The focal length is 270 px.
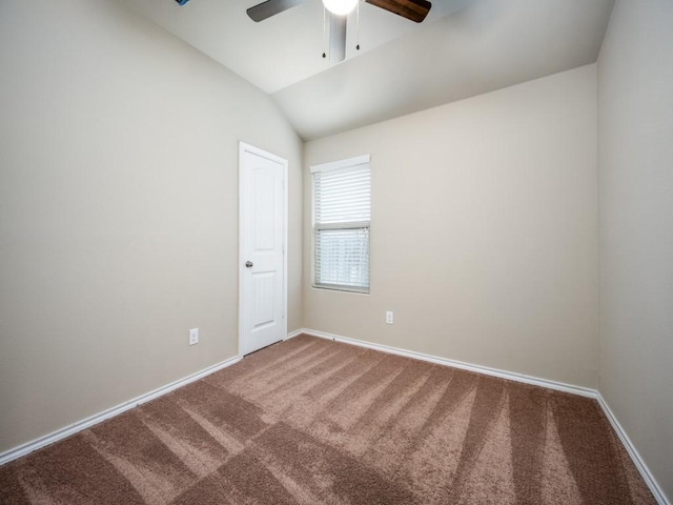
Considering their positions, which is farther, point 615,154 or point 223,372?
point 223,372

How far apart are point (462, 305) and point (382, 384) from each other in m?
1.00

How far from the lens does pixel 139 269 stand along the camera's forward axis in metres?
1.89

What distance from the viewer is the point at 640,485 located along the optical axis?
1222 millimetres

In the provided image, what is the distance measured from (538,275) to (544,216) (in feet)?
1.53

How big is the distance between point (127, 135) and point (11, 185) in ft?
2.25

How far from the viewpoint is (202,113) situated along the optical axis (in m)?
2.28

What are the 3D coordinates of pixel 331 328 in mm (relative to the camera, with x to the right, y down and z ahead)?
(-57, 919, 3201)

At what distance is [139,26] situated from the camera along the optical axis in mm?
1874

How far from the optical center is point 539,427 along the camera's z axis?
5.32ft

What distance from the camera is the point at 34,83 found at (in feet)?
4.80

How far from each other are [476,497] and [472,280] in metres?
1.57

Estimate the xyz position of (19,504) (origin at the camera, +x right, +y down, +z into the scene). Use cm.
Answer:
(-136, 108, 114)

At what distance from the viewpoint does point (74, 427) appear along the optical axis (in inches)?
62.6

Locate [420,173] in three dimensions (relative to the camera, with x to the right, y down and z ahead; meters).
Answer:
(0.83, -0.79, 2.62)

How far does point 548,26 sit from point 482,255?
1.64m

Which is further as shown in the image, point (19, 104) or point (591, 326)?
point (591, 326)

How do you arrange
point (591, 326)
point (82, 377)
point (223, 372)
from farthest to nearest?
1. point (223, 372)
2. point (591, 326)
3. point (82, 377)

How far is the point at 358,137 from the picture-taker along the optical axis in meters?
3.01

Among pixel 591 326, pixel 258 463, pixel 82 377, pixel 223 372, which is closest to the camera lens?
pixel 258 463

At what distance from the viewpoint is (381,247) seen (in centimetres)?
286

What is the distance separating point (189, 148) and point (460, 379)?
2959 millimetres
